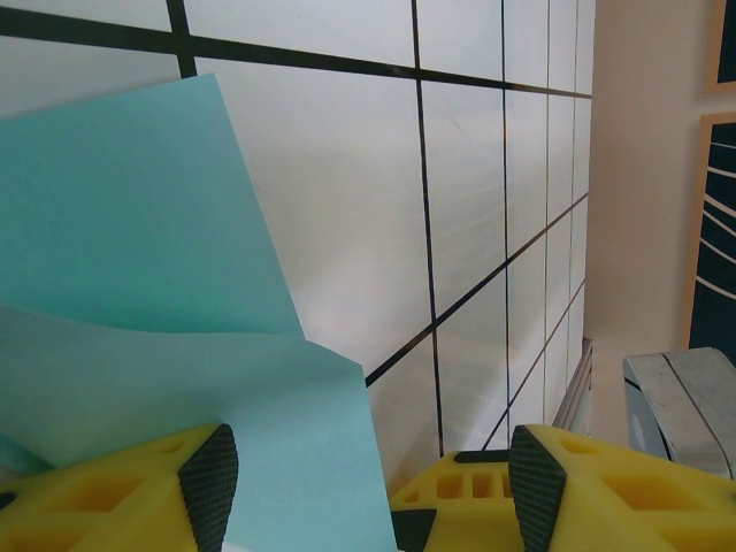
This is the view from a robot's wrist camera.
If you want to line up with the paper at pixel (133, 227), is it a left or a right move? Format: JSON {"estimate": "left"}
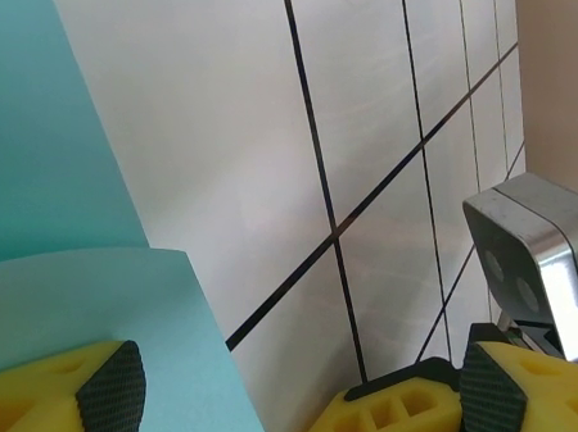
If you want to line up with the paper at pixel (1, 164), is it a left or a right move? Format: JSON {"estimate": "left"}
